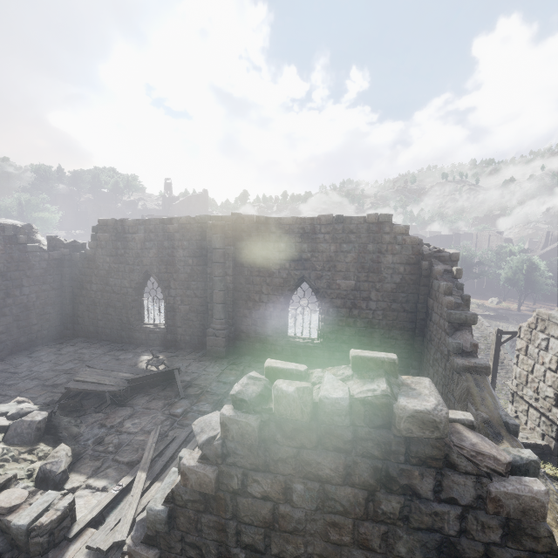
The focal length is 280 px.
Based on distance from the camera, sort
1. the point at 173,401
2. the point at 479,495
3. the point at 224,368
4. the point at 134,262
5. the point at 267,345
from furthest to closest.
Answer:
1. the point at 134,262
2. the point at 267,345
3. the point at 224,368
4. the point at 173,401
5. the point at 479,495

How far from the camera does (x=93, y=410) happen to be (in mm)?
9492

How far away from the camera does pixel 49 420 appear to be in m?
8.42

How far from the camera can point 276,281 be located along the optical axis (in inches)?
523

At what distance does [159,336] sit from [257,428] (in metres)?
13.3

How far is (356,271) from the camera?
40.7 ft

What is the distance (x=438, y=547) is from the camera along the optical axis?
324 cm

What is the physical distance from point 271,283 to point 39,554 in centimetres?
1036

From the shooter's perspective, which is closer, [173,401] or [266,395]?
[266,395]

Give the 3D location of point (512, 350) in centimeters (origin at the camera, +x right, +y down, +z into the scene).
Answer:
(2552, 778, 3053)

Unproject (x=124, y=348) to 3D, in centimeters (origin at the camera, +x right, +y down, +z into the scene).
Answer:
(-833, 373, 1502)

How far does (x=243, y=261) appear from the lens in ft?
44.4

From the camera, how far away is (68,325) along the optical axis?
16078 mm

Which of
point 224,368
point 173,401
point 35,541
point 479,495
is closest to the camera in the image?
point 479,495

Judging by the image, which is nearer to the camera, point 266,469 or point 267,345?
point 266,469

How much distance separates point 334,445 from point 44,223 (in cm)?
7435

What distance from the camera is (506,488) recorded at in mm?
2980

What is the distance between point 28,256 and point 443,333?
1905 centimetres

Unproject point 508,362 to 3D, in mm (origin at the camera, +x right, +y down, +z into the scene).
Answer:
(17035, 6174, 20688)

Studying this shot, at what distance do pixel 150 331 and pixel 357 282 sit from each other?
11.2 meters

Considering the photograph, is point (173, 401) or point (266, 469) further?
point (173, 401)

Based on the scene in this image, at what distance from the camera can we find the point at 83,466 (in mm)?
7105

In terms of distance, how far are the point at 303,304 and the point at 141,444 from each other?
34436 millimetres
